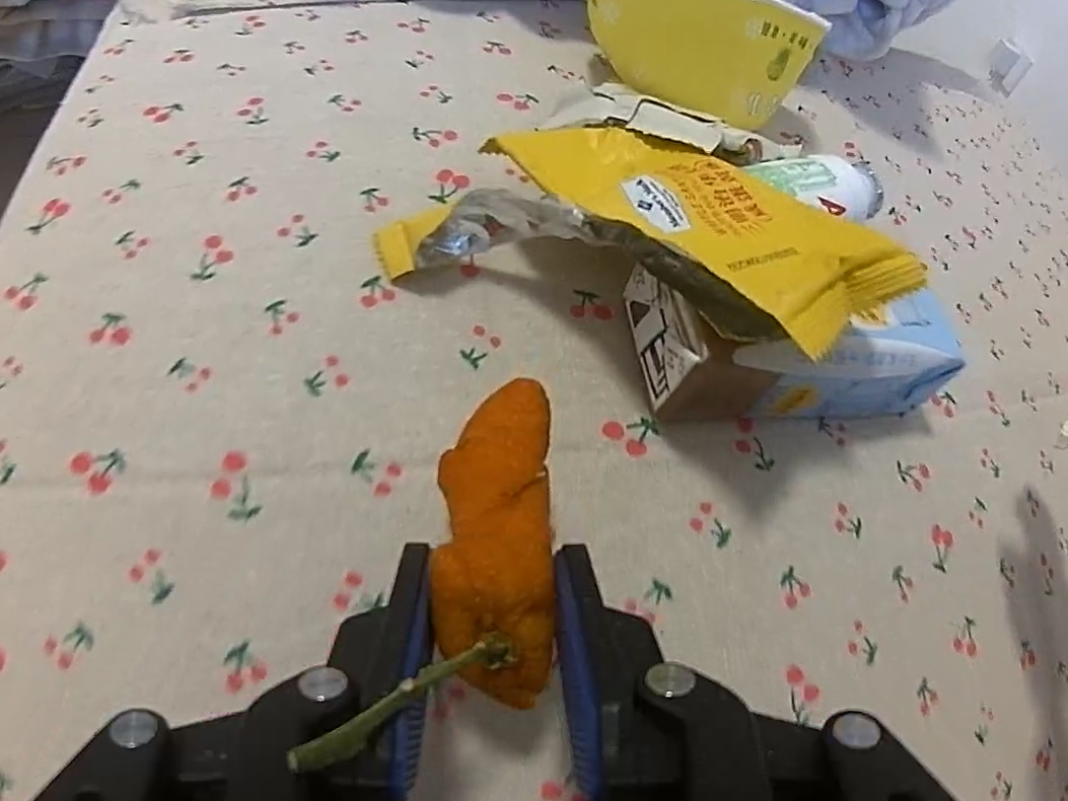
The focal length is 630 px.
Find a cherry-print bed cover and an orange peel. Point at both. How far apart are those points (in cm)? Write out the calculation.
Cherry-print bed cover: pixel (196, 340), depth ≈ 16.8 cm
Orange peel: pixel (497, 522), depth ≈ 11.4 cm
Gap across the image ≈ 9.7 cm
Depth gap = 16.8 - 11.4 = 5.4 cm
Total distance = √(gap across the image² + depth gap²) = √(9.7² + 5.4²) = 11.1 cm
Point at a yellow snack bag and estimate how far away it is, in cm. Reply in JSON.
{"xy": [723, 228], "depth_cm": 15.6}
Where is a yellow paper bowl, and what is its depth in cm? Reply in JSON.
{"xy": [698, 51], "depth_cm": 23.0}
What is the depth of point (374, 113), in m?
0.226
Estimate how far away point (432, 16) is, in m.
0.270
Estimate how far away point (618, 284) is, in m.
0.205
